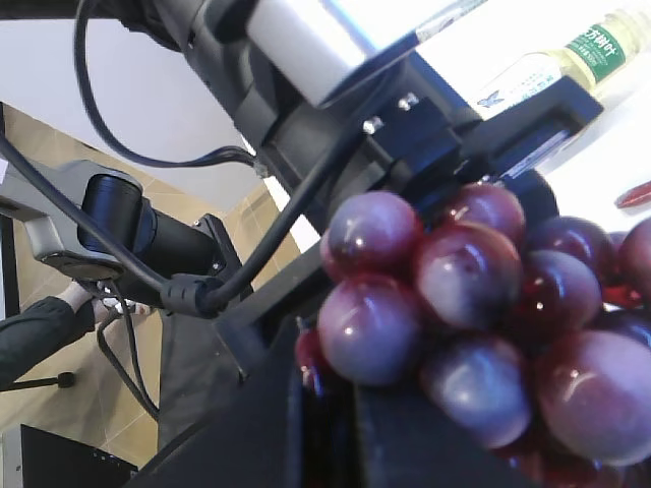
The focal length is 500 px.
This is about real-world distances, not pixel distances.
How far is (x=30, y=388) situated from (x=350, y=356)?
2468 mm

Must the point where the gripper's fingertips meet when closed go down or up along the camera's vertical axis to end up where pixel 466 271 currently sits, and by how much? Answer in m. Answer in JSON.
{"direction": "up", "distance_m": 0.018}

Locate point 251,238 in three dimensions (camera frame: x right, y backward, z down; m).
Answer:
(-0.252, -1.653, 0.046)

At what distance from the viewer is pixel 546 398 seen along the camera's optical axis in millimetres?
76

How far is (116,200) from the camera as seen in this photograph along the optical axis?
450 millimetres

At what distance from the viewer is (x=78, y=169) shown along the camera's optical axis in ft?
1.431

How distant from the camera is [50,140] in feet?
8.481

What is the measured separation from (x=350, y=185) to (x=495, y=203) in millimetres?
32

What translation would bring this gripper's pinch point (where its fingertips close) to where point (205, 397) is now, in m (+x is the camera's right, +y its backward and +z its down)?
(-0.134, -0.435, 0.166)

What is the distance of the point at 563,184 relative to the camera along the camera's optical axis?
425 millimetres

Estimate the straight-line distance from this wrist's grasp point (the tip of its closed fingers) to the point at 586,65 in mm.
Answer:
381

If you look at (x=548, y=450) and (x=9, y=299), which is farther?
(x=9, y=299)

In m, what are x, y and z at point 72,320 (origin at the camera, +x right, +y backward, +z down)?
(-0.710, -1.403, 0.269)

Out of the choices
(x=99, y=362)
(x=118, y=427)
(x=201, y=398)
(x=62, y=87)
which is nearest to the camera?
(x=201, y=398)

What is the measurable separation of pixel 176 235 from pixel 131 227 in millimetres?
67

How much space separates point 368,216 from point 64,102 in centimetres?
128.2

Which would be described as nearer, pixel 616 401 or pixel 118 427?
pixel 616 401

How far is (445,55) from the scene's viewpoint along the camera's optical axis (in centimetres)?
53.7

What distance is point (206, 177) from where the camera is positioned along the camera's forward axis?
153.5 cm

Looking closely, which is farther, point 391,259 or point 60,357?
point 60,357

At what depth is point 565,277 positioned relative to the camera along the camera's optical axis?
0.085 metres

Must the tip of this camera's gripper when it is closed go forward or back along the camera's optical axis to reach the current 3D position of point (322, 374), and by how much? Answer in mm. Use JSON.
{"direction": "back", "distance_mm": 35}

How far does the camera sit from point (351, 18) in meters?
0.082

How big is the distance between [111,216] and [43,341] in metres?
1.089

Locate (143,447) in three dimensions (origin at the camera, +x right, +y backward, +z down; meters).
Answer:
(-0.598, -1.640, 0.728)

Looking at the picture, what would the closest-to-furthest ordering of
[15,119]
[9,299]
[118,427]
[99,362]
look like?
[118,427], [99,362], [9,299], [15,119]

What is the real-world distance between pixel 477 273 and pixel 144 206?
459 mm
